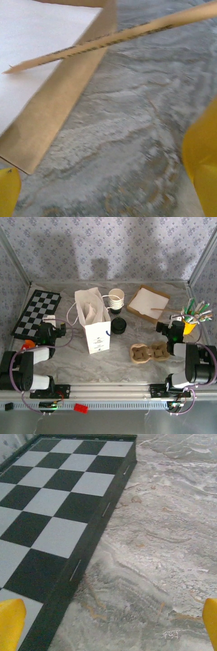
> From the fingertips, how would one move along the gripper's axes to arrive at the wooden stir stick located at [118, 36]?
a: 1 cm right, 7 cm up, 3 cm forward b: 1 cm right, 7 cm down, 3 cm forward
a
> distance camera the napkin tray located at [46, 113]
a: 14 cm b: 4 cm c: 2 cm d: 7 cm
a
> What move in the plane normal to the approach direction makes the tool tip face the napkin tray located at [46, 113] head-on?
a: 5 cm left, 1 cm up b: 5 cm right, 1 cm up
a
